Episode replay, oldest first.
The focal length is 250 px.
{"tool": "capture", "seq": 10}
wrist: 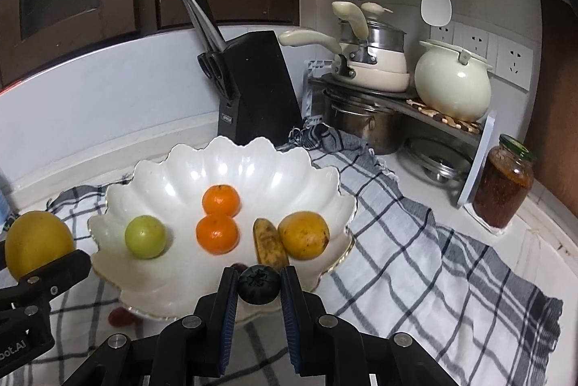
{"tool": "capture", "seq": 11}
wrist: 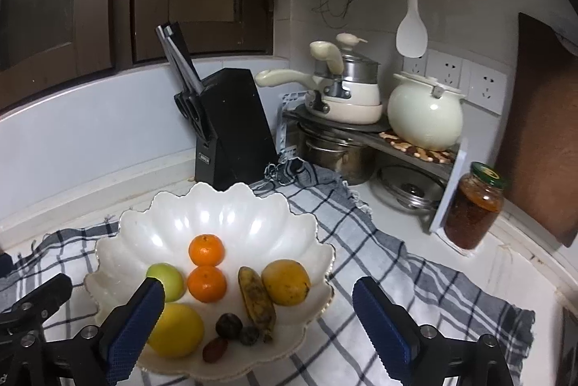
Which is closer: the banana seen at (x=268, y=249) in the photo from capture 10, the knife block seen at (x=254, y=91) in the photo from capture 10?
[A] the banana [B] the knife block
[A] the banana

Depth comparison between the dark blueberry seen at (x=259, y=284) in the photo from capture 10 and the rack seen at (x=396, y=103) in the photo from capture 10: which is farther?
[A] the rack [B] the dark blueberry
[A] the rack

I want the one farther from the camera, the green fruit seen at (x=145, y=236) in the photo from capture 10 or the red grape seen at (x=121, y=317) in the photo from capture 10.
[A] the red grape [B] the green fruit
[B] the green fruit

